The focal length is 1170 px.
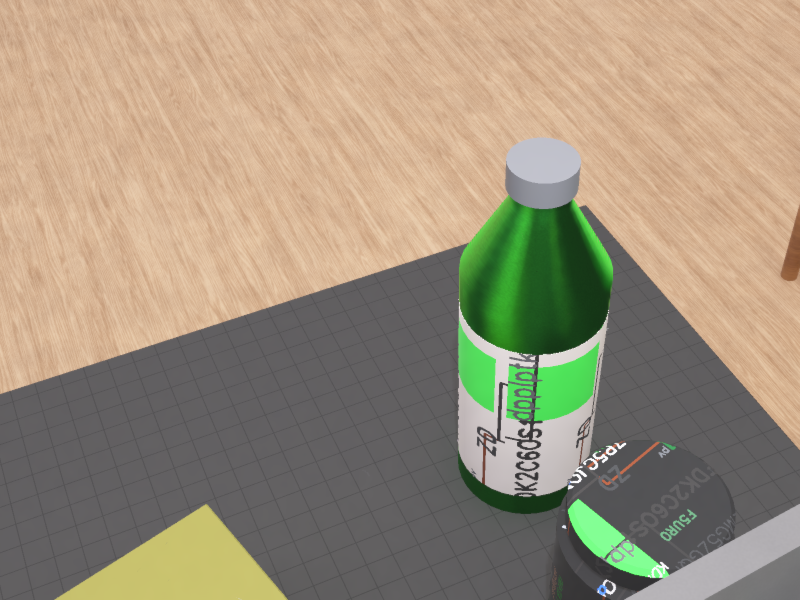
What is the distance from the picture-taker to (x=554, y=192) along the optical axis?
1.521 feet

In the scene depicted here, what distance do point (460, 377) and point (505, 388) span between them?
36mm

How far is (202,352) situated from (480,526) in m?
0.196

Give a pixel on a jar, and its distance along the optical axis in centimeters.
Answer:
(636, 520), 45.4 centimeters

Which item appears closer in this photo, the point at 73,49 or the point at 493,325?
the point at 493,325

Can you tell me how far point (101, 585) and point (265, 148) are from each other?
187.2 centimetres

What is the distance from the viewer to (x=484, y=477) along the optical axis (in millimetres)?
577

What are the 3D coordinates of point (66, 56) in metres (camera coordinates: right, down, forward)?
(-0.732, -0.534, 2.568)

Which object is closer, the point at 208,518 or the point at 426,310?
the point at 208,518

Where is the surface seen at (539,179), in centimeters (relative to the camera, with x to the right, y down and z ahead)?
(5.5, -4.8, 46.2)

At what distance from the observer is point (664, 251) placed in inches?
81.22

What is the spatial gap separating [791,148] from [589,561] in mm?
1972

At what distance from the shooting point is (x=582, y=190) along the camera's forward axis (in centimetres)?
218.9

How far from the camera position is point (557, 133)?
7.599ft

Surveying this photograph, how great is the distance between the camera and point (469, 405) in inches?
21.72

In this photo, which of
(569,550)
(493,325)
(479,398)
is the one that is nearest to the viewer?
(569,550)

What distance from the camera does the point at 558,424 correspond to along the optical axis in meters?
0.539

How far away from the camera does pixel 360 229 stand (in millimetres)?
2129
